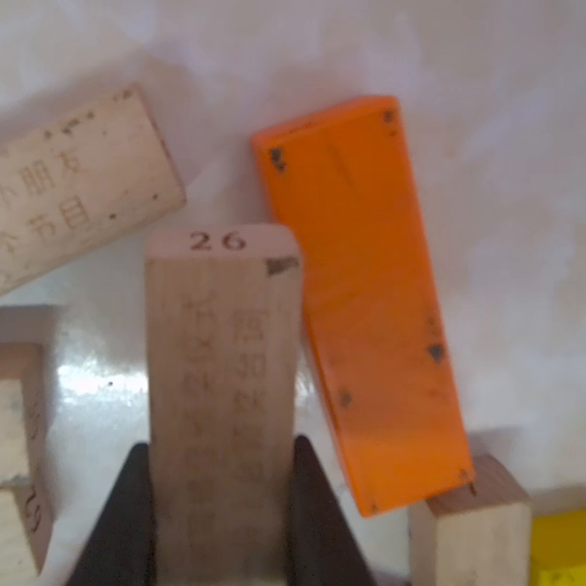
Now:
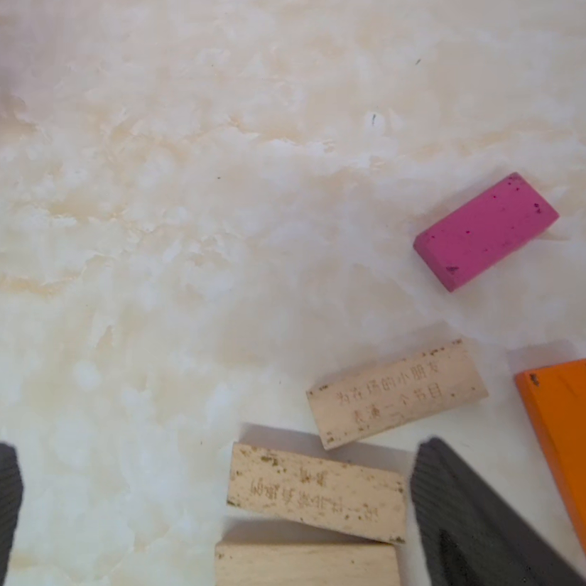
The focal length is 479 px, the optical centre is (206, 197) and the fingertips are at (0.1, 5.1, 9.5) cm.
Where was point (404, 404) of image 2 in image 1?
[10, 250]
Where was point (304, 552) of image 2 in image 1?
out of view
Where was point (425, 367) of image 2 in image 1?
[52, 164]
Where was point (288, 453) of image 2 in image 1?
out of view
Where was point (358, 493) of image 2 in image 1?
out of view
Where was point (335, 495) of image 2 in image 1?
out of view
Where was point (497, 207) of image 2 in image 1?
out of view
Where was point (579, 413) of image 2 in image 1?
[348, 214]
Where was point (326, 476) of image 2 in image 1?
out of view
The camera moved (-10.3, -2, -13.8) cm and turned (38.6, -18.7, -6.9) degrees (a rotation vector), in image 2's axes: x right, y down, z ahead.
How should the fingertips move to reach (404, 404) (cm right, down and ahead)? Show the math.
Match in image 1: (10, 250)
Lens distortion: small
Without the rotation = (10, 250) rotated by (-38.6, 18.7, 6.9) degrees = (116, 622)
Shift in x = 116 - 404 = -288 px
Pixels from centre = 116 - 206 = -90 px
Depth = (focal length × move right - pixels from centre × move ahead) / shift = (479 × (-10.3) - (-90) × (-13.8)) / (-288) = (-4933.7 - 1242) / (-288) = -6175.7 / (-288) = 21.4 cm
Right of the camera ≈ 8.9 cm
Down from the camera ≈ 8.6 cm
Offset = (right, down, depth) - fingertips = (8.9, 8.6, 21.4) - (0.1, 5.1, 9.5) = (8.8, 3.5, 11.9) cm
Between the fingers? no
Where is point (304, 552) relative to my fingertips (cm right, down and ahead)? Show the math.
Match in image 1: out of view, so can't triangulate
Depth by eye ≈ 20.0 cm
Right of the camera ≈ 4.1 cm
Down from the camera ≈ 13.9 cm
Offset = (right, down, depth) - fingertips = (4.1, 13.9, 20.0) - (0.1, 5.1, 9.5) = (4.0, 8.8, 10.5) cm
Between the fingers? no
